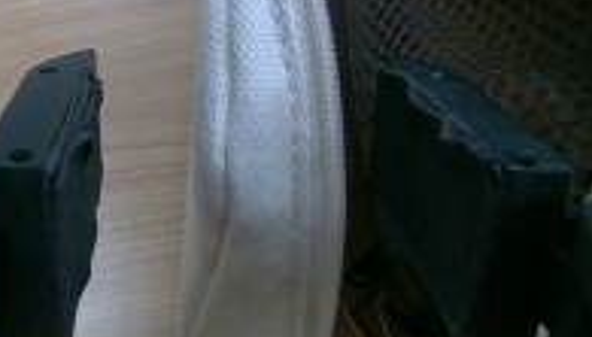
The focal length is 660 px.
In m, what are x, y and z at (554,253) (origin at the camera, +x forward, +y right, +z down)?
(0.080, 0.028, 0.009)

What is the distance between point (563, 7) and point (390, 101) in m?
0.04

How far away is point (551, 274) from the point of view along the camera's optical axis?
0.08 m

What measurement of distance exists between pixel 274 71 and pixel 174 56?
0.12m

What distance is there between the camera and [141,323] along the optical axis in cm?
16.4

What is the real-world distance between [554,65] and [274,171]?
0.05 m

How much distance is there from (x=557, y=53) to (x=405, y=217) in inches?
1.37

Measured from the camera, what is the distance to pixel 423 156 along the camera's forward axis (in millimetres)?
95

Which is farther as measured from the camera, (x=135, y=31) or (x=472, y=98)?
(x=135, y=31)

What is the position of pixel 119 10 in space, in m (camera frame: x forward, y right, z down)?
(0.207, -0.058, -0.052)

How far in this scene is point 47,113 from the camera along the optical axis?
8.2 centimetres

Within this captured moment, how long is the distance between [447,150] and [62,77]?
0.177 ft

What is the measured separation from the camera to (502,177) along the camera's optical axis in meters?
0.08

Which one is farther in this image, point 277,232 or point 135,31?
point 135,31

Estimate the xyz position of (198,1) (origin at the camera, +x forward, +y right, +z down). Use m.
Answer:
(0.218, -0.033, -0.056)

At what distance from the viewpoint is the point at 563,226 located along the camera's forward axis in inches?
3.19

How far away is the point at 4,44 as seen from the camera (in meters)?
0.19

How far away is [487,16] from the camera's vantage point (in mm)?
118

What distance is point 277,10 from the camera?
94mm
